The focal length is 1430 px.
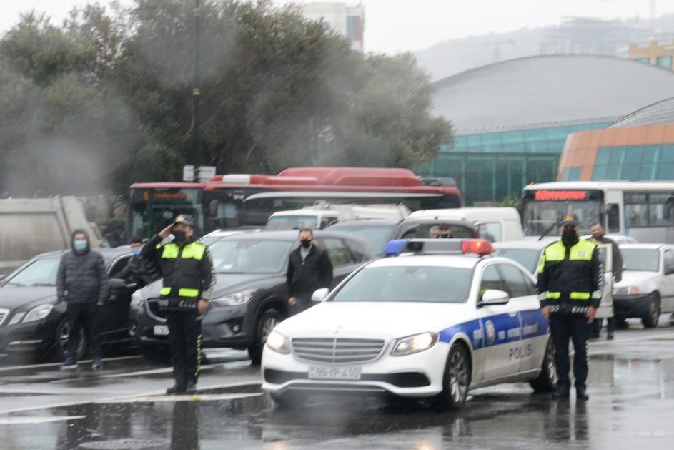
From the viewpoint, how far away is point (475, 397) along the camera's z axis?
13.8 metres

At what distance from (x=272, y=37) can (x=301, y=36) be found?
1.10 meters

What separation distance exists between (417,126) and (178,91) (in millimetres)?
13912

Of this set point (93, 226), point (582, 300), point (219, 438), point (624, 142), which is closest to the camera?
point (219, 438)

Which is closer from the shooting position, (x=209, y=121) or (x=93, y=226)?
(x=93, y=226)

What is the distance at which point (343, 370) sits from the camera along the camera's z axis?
39.3 ft

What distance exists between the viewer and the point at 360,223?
2312cm

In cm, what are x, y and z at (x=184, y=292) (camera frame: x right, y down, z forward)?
(-148, 66, 1378)

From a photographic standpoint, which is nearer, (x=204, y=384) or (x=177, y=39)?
(x=204, y=384)

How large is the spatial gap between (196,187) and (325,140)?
17848 mm

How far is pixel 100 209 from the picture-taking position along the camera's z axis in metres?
60.7

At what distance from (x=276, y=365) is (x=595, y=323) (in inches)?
417

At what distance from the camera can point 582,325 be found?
44.1 feet

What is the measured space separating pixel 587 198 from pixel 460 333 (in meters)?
26.3

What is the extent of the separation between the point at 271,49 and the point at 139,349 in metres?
28.7

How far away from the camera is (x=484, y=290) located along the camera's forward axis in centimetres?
1329

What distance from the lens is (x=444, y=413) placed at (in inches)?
483

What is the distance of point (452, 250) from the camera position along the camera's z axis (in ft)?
50.5

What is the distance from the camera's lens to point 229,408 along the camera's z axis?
12.7 meters

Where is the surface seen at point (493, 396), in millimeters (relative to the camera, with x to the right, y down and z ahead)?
(1524, 1670, 13910)

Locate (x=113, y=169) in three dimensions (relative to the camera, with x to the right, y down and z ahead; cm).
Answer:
(-726, -181, 4634)

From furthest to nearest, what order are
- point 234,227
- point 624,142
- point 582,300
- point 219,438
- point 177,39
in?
point 624,142 > point 177,39 > point 234,227 > point 582,300 > point 219,438
